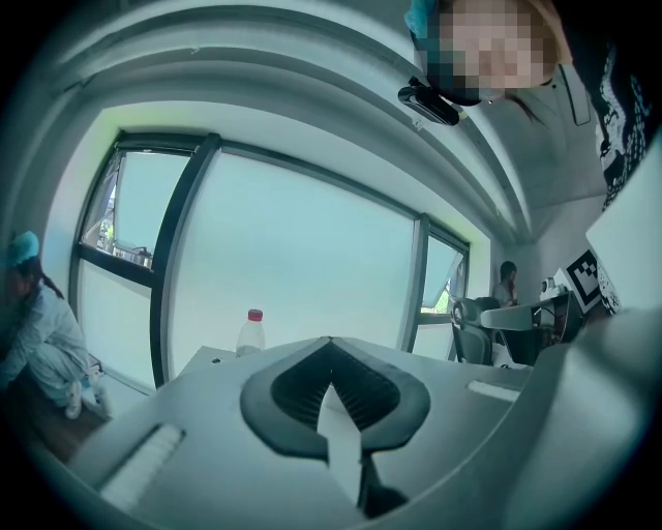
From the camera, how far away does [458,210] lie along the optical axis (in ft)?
3.304

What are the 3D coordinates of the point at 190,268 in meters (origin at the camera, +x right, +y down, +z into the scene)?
(-0.753, 0.032, 0.673)

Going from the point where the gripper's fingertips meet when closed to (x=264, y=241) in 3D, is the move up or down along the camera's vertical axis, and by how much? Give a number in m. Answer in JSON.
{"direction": "up", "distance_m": 0.171}

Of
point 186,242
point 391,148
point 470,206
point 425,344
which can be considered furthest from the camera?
point 425,344

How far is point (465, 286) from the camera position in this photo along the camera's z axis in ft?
5.070

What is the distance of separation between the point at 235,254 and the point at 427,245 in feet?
4.739

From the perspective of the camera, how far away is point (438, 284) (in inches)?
58.76

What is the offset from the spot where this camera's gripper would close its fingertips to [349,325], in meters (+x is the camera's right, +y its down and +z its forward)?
(0.112, 0.371, 0.895)

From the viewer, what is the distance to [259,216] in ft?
2.691

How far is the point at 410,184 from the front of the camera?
34.92 inches

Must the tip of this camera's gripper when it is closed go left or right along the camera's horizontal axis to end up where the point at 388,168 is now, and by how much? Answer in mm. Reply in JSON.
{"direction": "right", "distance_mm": 323}

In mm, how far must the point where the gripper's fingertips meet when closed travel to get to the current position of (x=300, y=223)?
870

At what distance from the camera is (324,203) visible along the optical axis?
3.176 ft

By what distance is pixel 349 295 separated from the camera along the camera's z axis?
1.011 metres

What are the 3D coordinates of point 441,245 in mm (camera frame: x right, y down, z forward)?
(1210, -186, 1511)

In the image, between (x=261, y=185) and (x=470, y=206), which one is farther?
(x=470, y=206)

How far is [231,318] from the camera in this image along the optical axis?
745mm

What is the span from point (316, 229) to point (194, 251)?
705mm

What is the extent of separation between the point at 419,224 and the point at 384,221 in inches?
15.08

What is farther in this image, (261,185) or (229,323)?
(261,185)

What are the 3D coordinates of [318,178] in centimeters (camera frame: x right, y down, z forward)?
(-8.6, -54.8, 94.3)

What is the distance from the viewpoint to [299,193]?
91.0 cm

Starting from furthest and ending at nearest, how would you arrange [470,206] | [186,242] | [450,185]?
[470,206]
[450,185]
[186,242]

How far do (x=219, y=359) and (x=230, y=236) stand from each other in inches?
24.17

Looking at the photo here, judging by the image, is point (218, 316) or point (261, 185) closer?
point (218, 316)

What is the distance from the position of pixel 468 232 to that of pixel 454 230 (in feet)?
0.511

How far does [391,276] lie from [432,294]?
71.2cm
